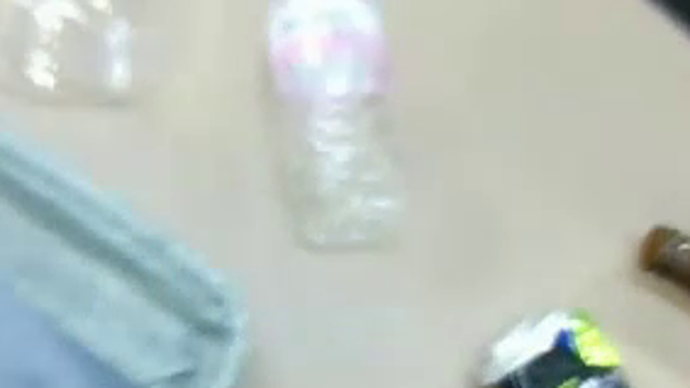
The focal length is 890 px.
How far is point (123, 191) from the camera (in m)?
0.42
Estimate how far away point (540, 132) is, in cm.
45.3
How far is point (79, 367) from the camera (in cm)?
39.6
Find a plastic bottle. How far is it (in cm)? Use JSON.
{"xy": [327, 30], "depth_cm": 39.6}
